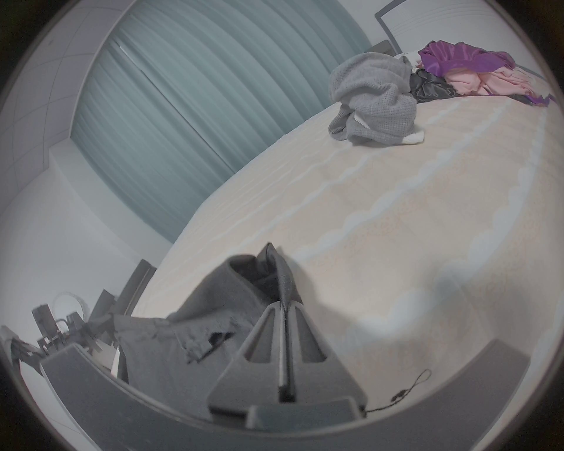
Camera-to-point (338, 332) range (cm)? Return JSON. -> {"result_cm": 7.3}
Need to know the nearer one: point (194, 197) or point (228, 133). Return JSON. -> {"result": "point (228, 133)"}
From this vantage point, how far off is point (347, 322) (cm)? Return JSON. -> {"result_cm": 7.4}
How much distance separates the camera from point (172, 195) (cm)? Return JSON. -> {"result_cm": 154.6}
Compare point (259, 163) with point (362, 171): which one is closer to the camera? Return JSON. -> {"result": "point (362, 171)"}
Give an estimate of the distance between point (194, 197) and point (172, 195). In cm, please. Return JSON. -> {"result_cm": 29.2}
